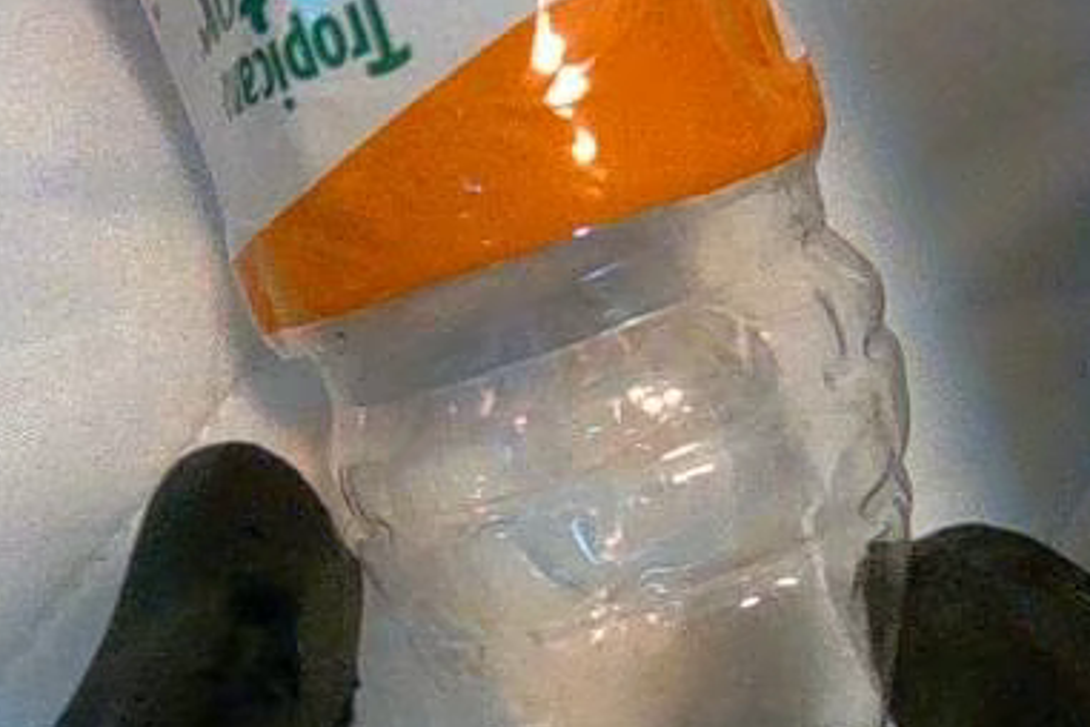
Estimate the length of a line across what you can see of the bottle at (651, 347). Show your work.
Real span ≈ 4.5 cm
Endpoints: (336, 472), (866, 263)
Span in the image = sqrt((866 - 336)^2 + (472 - 263)^2) = 570 px
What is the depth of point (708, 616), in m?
0.09
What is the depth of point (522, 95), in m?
0.07
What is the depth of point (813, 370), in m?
0.09
